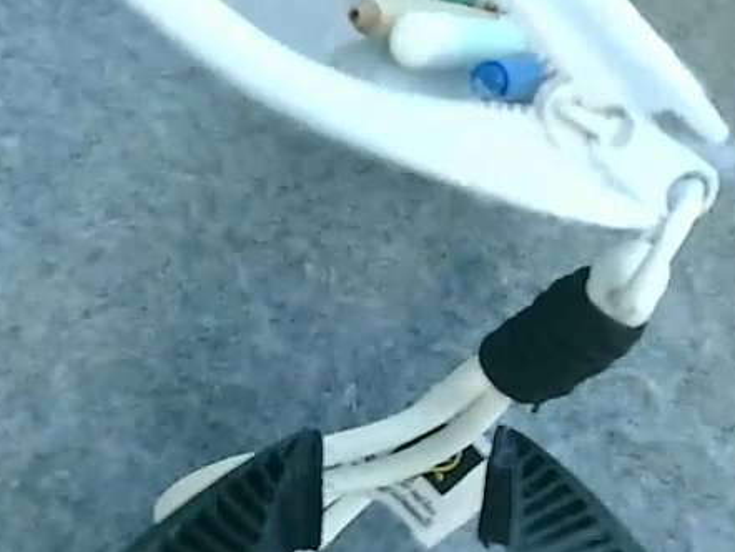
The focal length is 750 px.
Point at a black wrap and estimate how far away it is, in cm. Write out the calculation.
Location: (551, 343)
Edges: (529, 305), (587, 378)
Span in pixels = √((587 - 529)² + (378 - 305)²) = 93 px
True span ≈ 1.6 cm
Depth = focal length · true span / span in pixels = 750 · 1.6 / 93 = 12.9 cm
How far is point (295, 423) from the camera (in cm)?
18.8
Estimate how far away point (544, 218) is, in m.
0.234
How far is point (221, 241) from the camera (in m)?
0.214
